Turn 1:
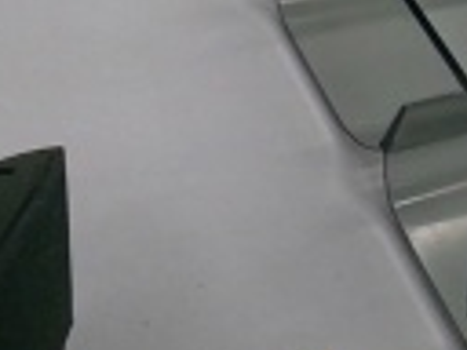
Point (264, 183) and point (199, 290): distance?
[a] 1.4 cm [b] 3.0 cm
b
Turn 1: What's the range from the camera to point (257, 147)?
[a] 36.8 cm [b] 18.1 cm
b
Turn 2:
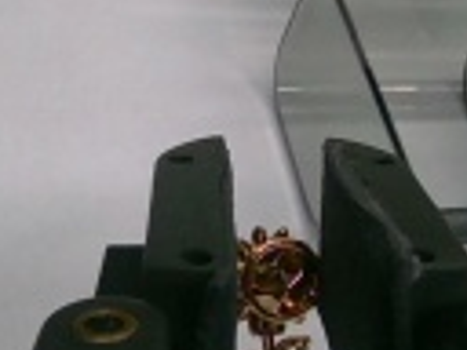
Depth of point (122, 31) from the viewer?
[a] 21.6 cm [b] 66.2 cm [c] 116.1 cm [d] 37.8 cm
a
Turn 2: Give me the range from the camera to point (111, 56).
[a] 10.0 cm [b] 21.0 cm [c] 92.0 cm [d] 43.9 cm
b
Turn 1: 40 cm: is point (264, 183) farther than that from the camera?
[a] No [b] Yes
a
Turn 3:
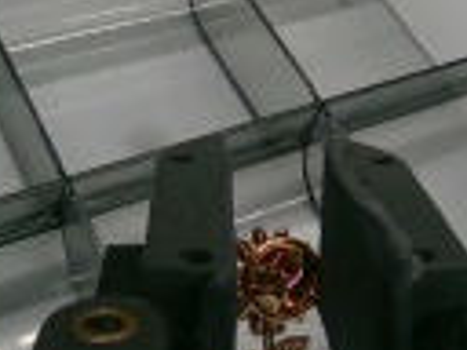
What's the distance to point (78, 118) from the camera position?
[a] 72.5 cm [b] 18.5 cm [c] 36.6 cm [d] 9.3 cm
b
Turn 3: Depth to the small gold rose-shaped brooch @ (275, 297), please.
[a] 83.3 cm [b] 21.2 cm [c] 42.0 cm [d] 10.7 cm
d
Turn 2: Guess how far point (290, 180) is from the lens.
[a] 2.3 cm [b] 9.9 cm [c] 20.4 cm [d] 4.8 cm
c
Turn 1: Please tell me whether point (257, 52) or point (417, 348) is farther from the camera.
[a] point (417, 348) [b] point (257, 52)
b
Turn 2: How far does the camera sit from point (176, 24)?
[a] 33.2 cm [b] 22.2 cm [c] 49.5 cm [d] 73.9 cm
b
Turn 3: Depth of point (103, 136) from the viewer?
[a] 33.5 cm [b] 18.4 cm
b
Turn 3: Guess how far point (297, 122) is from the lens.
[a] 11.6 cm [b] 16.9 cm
b
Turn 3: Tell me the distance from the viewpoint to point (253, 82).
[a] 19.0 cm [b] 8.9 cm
a
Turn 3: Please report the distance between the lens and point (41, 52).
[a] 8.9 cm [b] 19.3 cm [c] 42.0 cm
b
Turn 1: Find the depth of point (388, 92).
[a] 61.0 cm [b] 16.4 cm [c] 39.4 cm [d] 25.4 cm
b
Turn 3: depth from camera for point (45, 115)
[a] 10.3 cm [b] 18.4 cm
b
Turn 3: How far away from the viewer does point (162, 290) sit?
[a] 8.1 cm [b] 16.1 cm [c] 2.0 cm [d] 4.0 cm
a
